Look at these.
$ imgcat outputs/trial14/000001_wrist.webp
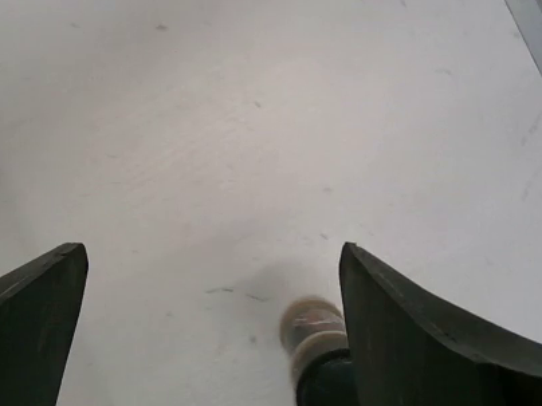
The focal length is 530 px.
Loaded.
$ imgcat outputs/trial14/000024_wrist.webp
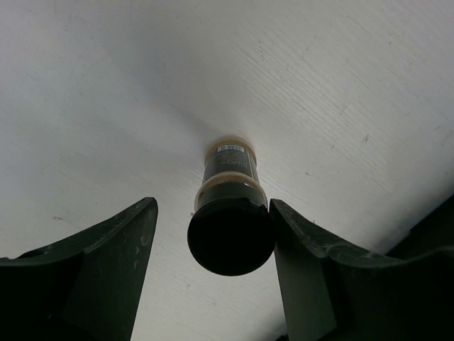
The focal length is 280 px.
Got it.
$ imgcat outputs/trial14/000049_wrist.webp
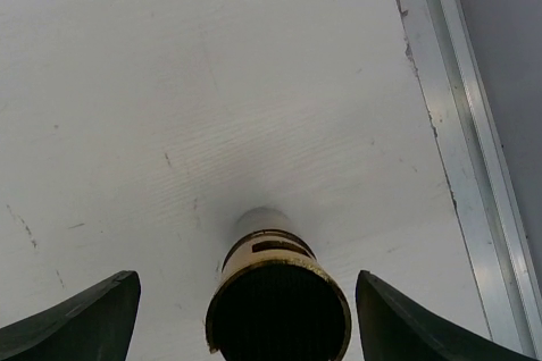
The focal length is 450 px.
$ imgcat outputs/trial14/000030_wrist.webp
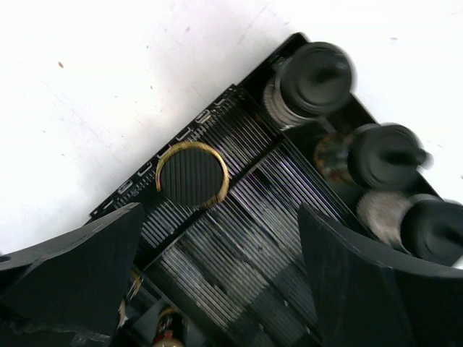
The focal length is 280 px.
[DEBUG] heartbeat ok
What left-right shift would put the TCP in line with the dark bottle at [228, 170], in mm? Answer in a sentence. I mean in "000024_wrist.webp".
With respect to the gripper tips, the lateral displacement of the dark bottle at [228, 170] is 9 millimeters to the right.
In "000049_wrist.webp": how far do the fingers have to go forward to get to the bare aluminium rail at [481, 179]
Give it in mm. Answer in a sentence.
For the fingertips to be even with the bare aluminium rail at [481, 179], the arm must advance 143 millimeters.
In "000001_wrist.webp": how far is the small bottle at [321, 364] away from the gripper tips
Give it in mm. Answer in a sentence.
The separation between the fingertips and the small bottle at [321, 364] measures 86 millimeters.
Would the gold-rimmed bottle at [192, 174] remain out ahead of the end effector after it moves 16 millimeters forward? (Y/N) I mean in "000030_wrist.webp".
Y
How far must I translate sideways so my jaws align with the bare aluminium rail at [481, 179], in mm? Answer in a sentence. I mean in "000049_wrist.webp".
The left-right offset of the bare aluminium rail at [481, 179] with respect to the end effector is 156 millimeters to the right.
